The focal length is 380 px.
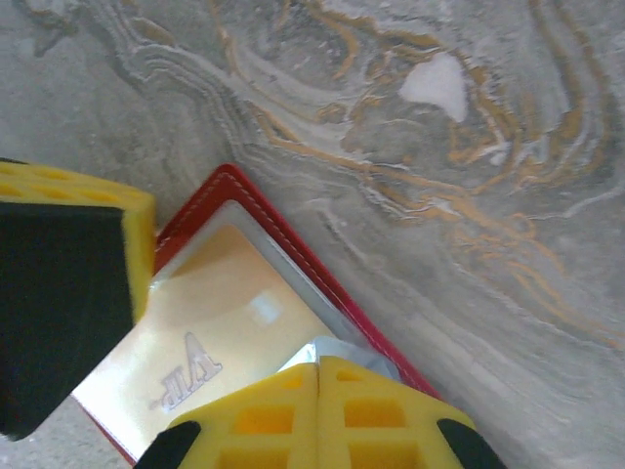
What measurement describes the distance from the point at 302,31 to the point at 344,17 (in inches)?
0.54

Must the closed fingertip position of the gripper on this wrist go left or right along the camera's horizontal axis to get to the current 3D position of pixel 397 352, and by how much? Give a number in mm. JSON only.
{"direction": "right", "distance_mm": 27}

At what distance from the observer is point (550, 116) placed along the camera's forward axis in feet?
0.378

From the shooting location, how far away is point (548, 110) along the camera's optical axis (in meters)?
0.115

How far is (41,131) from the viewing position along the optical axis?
13.3 centimetres

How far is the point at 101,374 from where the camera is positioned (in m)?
0.140

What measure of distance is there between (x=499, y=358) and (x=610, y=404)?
3.8cm

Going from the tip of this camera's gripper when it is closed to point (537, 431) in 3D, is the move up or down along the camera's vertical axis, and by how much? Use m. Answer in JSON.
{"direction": "down", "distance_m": 0.030}

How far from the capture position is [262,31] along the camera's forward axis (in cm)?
12.2

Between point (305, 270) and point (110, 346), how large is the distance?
61mm

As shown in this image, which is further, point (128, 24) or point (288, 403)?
point (128, 24)

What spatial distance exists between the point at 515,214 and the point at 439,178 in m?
0.026

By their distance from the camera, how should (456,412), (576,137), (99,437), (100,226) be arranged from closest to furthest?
(456,412)
(100,226)
(576,137)
(99,437)

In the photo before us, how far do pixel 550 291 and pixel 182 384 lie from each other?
0.129 metres

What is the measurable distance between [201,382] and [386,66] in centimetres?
12.3

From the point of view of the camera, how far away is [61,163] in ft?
0.440

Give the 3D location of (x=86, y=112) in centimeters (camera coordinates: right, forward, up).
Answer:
(-7.9, 13.1, 4.2)

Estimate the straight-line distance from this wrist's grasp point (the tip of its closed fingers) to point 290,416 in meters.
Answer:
0.023

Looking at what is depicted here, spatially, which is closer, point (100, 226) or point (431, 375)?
point (100, 226)

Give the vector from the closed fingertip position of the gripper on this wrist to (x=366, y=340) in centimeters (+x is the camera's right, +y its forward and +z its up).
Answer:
(1.7, 3.5, 0.0)

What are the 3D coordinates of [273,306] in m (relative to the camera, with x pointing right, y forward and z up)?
(-0.013, 0.129, -0.024)

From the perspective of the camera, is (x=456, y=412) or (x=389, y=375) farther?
(x=389, y=375)

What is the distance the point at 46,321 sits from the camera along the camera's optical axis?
0.082 meters

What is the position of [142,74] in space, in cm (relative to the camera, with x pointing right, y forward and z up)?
(-5.8, 12.7, 5.4)

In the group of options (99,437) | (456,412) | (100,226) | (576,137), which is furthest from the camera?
(99,437)

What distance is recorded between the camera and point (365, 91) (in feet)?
0.395

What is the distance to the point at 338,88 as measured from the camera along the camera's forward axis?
12.1 centimetres
